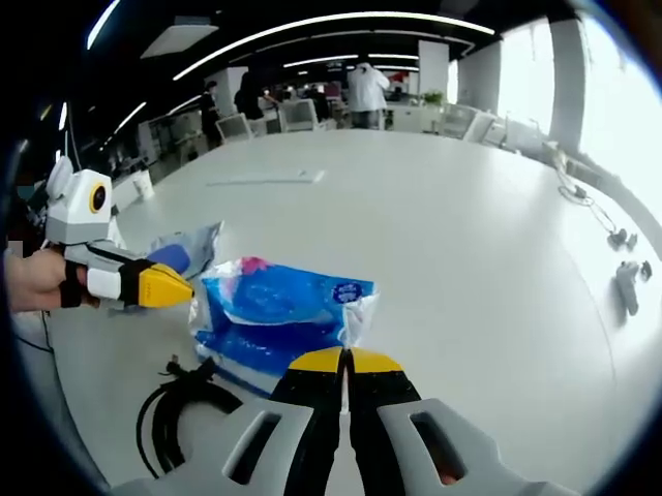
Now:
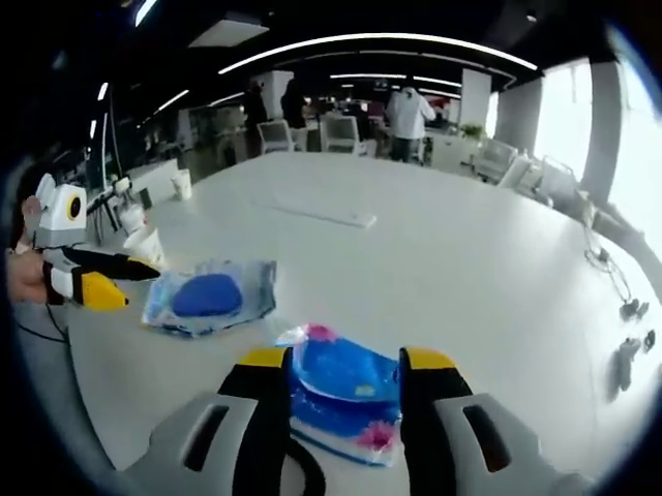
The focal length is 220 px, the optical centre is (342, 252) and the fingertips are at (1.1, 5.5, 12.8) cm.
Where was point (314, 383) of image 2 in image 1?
[241, 311]
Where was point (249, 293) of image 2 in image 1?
[196, 253]
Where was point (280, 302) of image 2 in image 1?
[220, 252]
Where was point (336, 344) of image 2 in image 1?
[268, 271]
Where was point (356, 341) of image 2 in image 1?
[291, 266]
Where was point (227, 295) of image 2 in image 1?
[176, 259]
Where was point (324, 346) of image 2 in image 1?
[257, 277]
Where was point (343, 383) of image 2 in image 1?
[275, 309]
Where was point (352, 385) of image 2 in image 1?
[285, 309]
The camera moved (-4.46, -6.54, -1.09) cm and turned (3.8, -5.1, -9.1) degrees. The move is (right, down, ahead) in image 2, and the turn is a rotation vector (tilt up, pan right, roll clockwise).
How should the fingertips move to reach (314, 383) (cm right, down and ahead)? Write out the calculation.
In image 1: (241, 311)
Lens distortion: too large to triangulate
Depth by eye ≈ 16.0 cm
Right of the camera ≈ -2.3 cm
Down from the camera ≈ 11.1 cm
Offset = (right, down, depth) - fingertips = (-2.3, 11.1, 16.0) - (1.1, 5.5, 12.8) = (-3.4, 5.6, 3.2) cm
Between the fingers? no
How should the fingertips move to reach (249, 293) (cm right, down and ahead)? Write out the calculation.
In image 1: (196, 253)
Lens distortion: too large to triangulate
Depth by eye ≈ 26.3 cm
Right of the camera ≈ -12.0 cm
Down from the camera ≈ 5.4 cm
Offset = (right, down, depth) - fingertips = (-12.0, 5.4, 26.3) - (1.1, 5.5, 12.8) = (-13.1, -0.1, 13.5) cm
Between the fingers? no
